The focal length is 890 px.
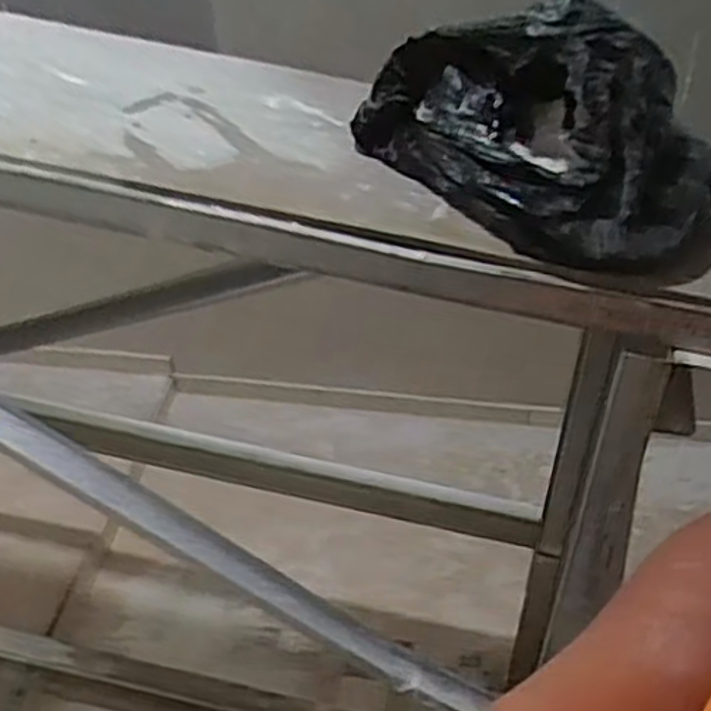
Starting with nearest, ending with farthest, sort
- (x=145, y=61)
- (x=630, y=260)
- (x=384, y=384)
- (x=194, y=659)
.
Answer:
(x=630, y=260) < (x=145, y=61) < (x=194, y=659) < (x=384, y=384)

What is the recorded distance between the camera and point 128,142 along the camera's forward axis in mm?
711

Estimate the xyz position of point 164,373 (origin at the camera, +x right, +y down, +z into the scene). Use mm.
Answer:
(-447, 43, 2098)

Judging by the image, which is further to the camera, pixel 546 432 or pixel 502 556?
pixel 546 432

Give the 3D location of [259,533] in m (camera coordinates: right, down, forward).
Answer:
(-0.192, 0.357, 1.770)

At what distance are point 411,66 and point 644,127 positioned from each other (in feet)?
0.68

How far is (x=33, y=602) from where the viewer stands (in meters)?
1.66

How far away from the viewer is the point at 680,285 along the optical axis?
25.45 inches

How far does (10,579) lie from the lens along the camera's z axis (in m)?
1.67

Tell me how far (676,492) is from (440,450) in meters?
0.54

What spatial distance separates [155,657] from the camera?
5.334 ft

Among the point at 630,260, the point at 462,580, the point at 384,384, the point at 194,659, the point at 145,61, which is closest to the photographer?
the point at 630,260

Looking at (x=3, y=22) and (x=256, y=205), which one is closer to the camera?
(x=256, y=205)

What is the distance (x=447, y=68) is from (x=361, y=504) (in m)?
0.79

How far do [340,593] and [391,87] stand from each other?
4.175 feet

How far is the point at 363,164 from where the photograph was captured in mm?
716

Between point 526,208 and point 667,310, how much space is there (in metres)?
0.13

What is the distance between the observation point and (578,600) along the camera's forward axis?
2.728 feet

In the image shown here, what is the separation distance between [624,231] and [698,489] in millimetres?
1509

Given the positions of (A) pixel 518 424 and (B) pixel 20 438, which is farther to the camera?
(A) pixel 518 424

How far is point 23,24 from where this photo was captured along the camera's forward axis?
2.777ft

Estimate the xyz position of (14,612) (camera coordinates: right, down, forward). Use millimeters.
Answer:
(-630, 476, 1650)

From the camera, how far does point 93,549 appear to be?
5.568ft
